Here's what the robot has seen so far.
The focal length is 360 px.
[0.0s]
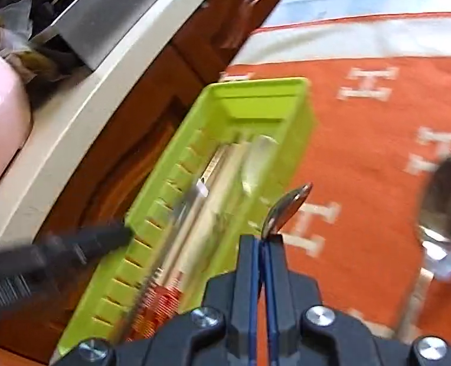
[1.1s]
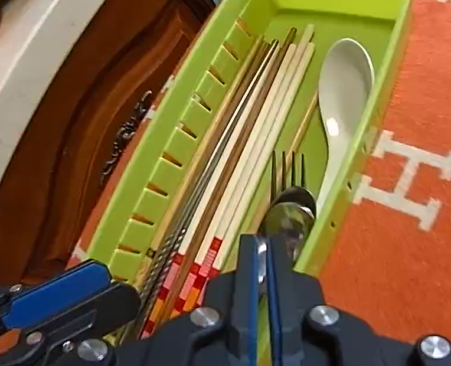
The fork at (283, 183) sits 197 mm from the camera.
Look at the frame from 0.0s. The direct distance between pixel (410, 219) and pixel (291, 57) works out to 250 mm.
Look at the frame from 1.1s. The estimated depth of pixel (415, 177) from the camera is 168 mm.
